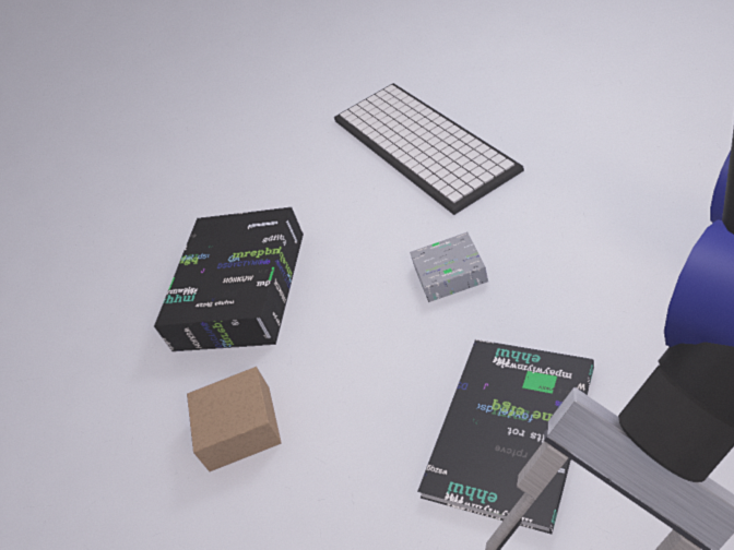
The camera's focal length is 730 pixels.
> depth of the book at pixel <501, 431>
Give it in cm.
77.1 cm
> So how far away from us is the box at pixel <449, 266> in this picture? Give it in cm.
93.6 cm
> How far is pixel <114, 16> from where the picture was taken? Give it in cm.
189.3 cm
> Pixel <206, 120> is how far from the camera? Give it in cm.
140.8 cm
> depth of pixel <484, 494>
Give it in cm.
72.8 cm
